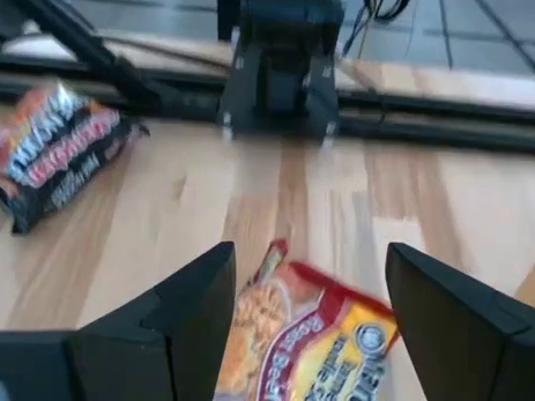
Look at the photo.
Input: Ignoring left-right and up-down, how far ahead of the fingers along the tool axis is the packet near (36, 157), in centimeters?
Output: 19.4
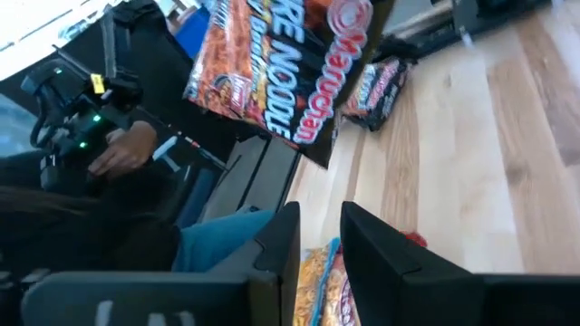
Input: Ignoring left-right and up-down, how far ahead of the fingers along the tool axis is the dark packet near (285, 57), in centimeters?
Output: 9.2
